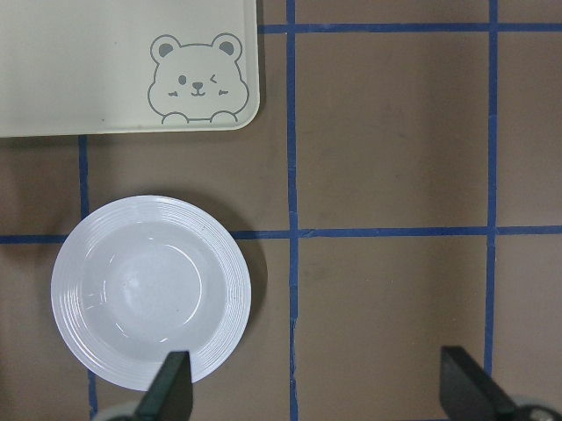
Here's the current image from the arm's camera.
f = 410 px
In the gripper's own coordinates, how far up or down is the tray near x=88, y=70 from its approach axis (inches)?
7 inches up
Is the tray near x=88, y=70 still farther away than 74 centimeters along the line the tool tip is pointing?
nope
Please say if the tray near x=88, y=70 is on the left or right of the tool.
left
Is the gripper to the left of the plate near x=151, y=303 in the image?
nope
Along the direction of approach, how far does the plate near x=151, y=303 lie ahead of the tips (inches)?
12 inches
